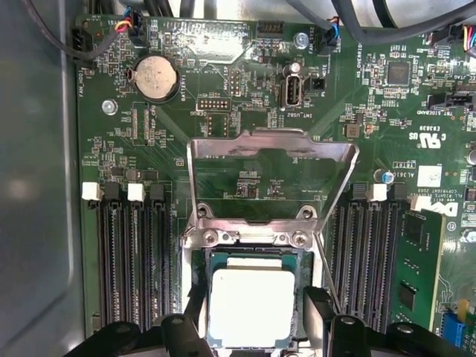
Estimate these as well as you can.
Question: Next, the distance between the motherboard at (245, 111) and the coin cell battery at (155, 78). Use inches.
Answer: Approx. 1.9 in

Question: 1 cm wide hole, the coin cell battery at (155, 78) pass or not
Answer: No

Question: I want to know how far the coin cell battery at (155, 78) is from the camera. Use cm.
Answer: Approx. 14.1 cm

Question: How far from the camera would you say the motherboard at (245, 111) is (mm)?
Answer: Approx. 151 mm

